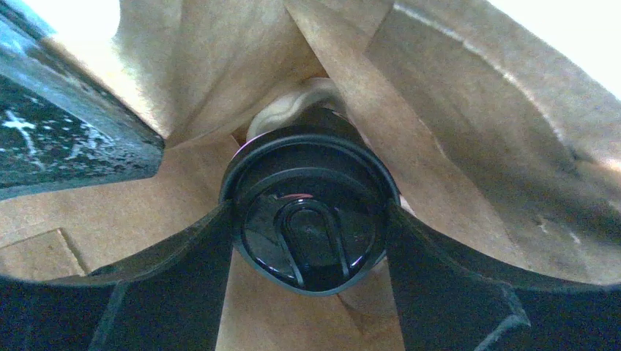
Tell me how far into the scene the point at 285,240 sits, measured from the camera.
0.141 metres

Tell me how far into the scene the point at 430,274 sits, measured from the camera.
0.070 metres

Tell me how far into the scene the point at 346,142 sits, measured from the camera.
0.137 metres

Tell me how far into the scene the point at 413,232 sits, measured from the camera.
0.098 metres

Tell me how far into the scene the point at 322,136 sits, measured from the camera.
0.137 metres

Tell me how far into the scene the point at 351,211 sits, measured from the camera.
0.138 metres

